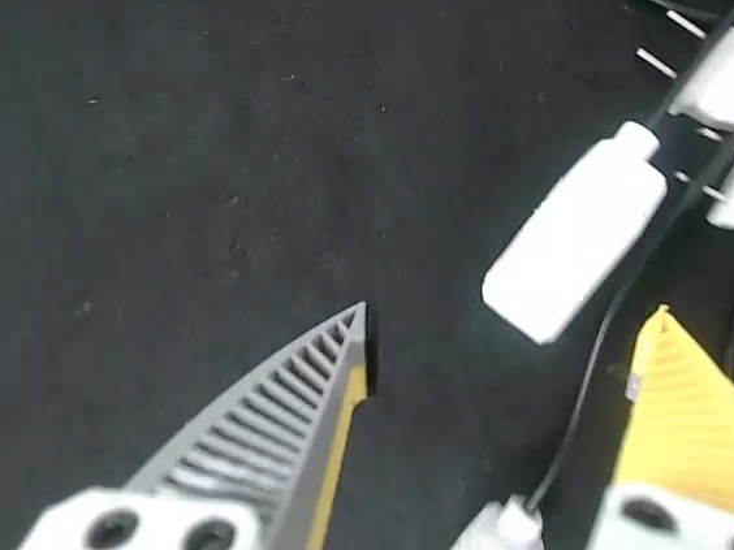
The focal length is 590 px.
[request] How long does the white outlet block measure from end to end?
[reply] roughly 5.4cm
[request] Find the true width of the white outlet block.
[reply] roughly 2.1cm
